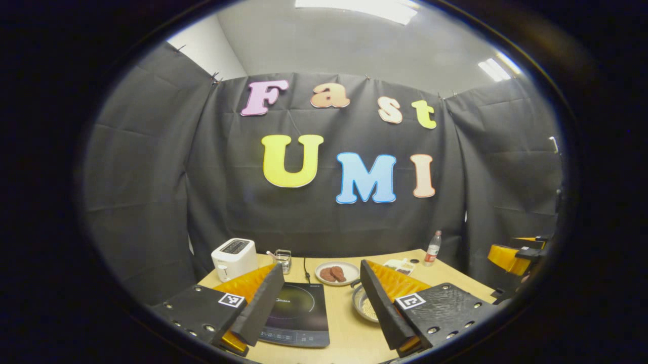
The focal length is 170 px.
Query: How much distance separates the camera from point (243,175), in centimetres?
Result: The camera is 86.9 centimetres from point (243,175).
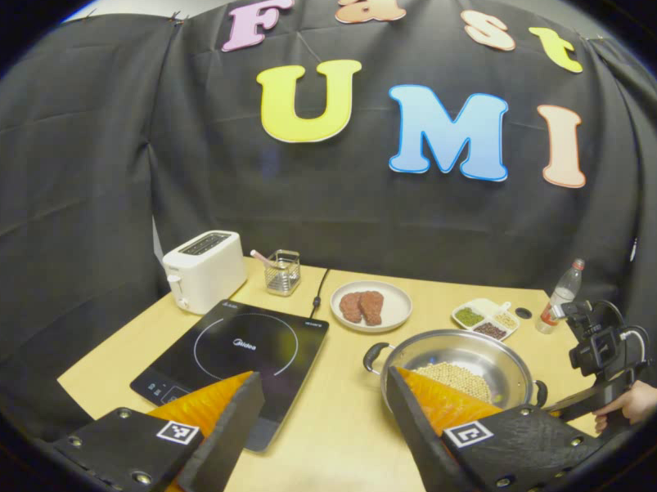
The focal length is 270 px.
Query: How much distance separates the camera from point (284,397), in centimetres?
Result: The camera is 35.9 centimetres from point (284,397).
